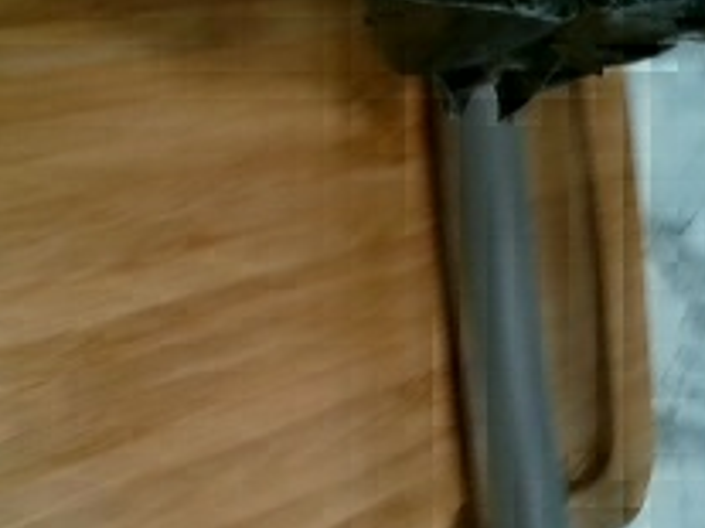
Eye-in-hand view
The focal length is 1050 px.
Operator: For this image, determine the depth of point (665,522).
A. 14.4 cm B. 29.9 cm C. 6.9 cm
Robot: B.
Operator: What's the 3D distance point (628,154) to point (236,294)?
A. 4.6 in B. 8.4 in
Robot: A.
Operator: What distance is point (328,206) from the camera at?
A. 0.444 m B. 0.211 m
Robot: B.
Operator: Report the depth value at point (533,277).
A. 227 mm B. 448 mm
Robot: A.
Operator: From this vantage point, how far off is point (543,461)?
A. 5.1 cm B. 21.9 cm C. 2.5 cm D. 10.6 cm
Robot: B.
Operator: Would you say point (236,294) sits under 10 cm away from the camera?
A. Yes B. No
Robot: B.
